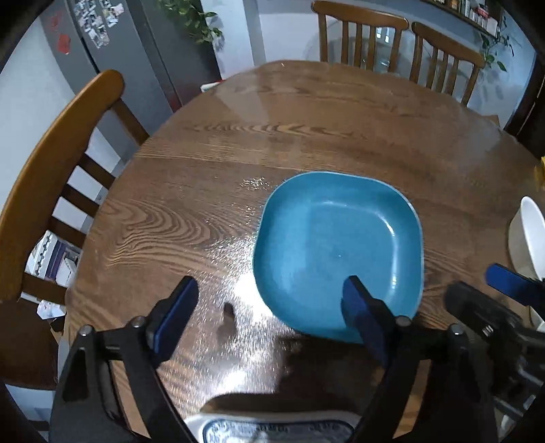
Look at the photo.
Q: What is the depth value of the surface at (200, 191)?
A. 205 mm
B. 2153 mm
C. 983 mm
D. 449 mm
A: A
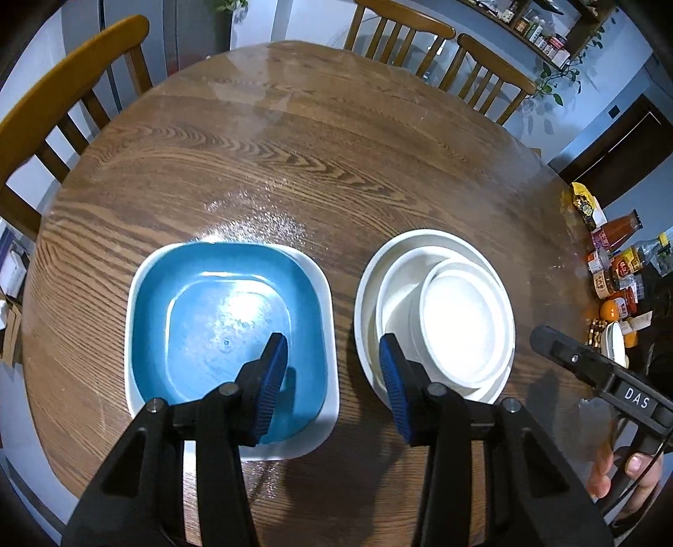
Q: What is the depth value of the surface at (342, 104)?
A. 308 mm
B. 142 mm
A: A
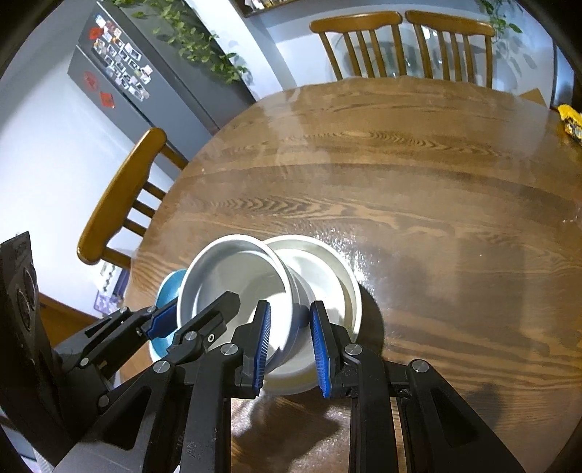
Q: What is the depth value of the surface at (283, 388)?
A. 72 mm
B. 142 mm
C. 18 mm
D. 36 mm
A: B
